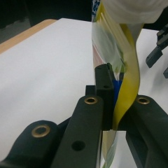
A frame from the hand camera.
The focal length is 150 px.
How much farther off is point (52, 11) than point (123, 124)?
1258mm

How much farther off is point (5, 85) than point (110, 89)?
266mm

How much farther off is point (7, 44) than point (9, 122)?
269mm

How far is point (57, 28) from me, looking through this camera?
561mm

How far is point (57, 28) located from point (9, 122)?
396mm

